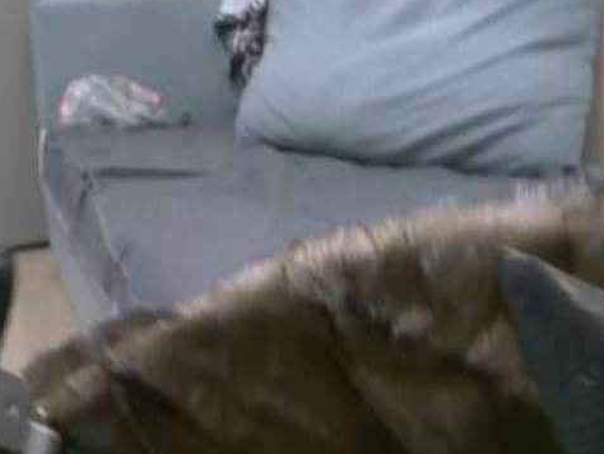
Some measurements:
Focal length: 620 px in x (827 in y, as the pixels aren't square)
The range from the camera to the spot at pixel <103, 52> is 1.59 metres.
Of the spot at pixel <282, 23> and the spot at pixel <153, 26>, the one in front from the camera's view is the spot at pixel <282, 23>.
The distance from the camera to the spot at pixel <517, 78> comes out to 0.94 metres.
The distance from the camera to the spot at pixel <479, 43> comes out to 0.97 metres.
